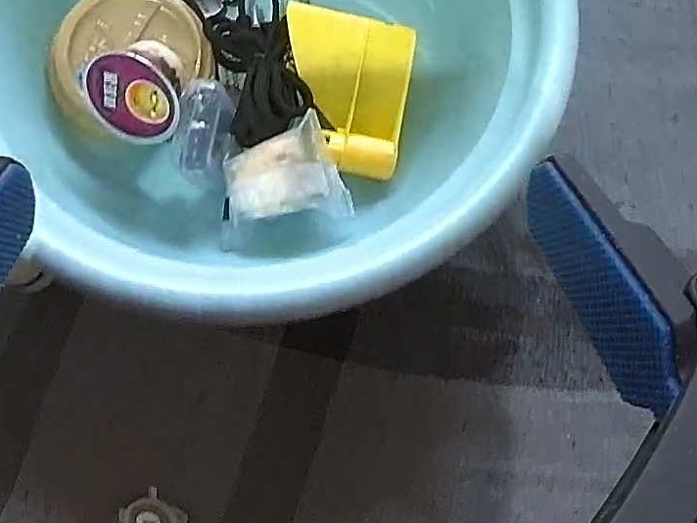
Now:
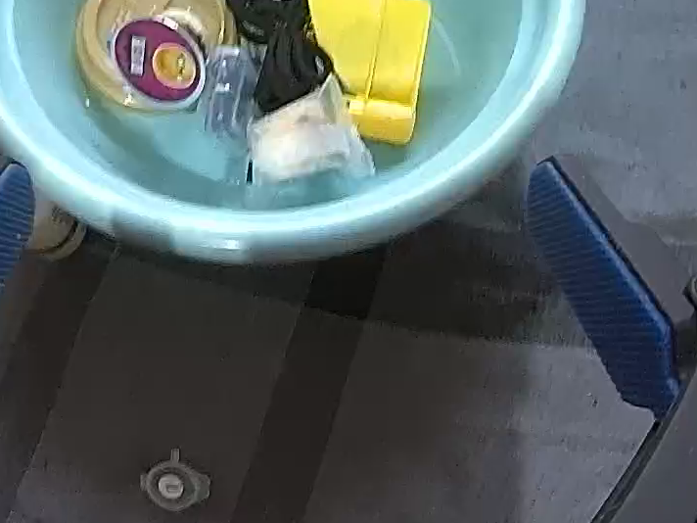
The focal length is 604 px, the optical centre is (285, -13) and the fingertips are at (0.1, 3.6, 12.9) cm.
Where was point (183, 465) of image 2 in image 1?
[161, 502]
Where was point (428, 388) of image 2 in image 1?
[407, 428]
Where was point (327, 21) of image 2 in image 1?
[307, 51]
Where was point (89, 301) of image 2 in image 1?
[63, 337]
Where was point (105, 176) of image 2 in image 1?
[71, 220]
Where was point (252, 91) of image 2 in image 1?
[228, 125]
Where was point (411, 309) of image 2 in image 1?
[390, 351]
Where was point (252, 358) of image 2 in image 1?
[228, 398]
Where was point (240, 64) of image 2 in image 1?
[216, 98]
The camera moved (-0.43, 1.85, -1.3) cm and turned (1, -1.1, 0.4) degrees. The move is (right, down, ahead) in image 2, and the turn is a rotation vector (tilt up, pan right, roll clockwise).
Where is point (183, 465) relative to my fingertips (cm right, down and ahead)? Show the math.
Match in image 1: (161, 502)
Lens distortion: too large to triangulate
Depth ≈ 17.7 cm
Right of the camera ≈ -3.9 cm
Down from the camera ≈ 18.5 cm
Offset = (right, down, depth) − fingertips = (-3.9, 18.5, 17.7) − (0.1, 3.6, 12.9) = (-4.0, 14.9, 4.8) cm
Between the fingers? no
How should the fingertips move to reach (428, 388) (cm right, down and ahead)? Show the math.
Match in image 1: (407, 428)
Lens distortion: too large to triangulate
Depth ≈ 20.1 cm
Right of the camera ≈ 5.8 cm
Down from the camera ≈ 16.3 cm
Offset = (right, down, depth) − fingertips = (5.8, 16.3, 20.1) − (0.1, 3.6, 12.9) = (5.7, 12.7, 7.2) cm
Between the fingers? no
